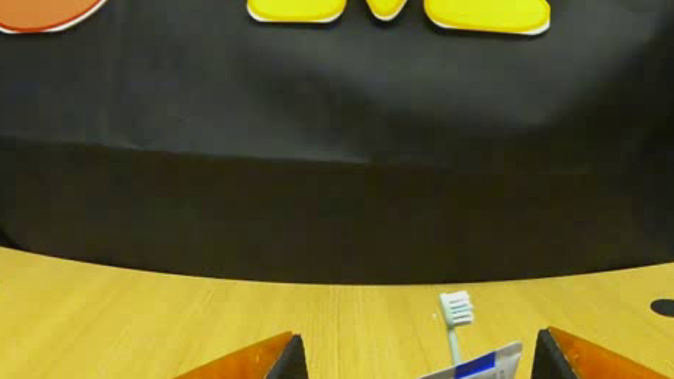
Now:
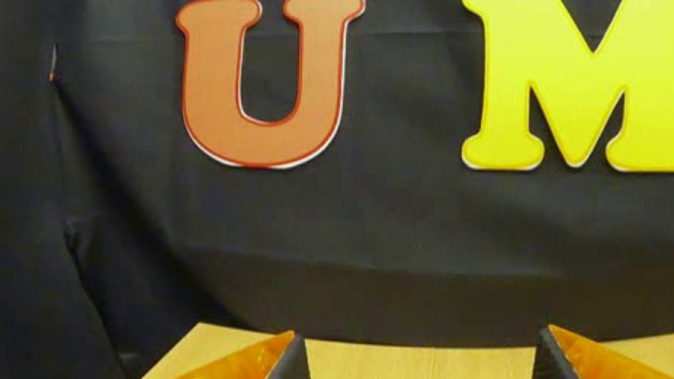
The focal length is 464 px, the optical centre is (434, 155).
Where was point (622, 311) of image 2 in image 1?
[464, 226]
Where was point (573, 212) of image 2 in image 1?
[382, 77]
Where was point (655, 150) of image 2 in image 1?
[488, 5]
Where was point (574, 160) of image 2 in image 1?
[383, 12]
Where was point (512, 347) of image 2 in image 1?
[314, 273]
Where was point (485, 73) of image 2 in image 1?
out of view
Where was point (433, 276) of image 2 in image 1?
[204, 163]
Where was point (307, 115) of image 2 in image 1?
out of view
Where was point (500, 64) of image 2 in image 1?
out of view
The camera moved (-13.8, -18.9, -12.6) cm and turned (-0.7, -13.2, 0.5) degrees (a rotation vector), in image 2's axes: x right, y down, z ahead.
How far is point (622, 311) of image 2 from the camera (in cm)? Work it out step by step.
In image 1: (464, 226)
Lens distortion: too large to triangulate
Depth by eye ≈ 65.7 cm
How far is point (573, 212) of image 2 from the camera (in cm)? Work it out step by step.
In image 1: (382, 77)
Lens distortion: too large to triangulate
Depth by eye ≈ 62.5 cm
